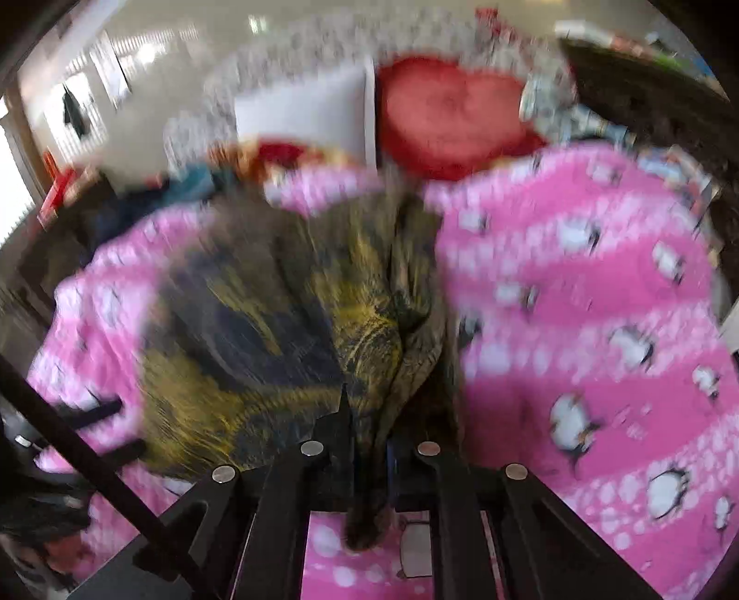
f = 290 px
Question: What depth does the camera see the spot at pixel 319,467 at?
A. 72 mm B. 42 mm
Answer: A

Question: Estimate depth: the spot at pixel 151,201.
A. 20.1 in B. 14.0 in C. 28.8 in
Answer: A

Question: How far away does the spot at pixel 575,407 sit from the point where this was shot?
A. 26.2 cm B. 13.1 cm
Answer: B

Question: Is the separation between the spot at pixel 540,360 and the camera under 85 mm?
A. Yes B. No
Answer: B

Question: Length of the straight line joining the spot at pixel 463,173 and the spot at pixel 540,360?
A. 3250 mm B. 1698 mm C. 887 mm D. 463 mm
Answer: D

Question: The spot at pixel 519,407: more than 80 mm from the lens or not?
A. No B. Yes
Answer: B

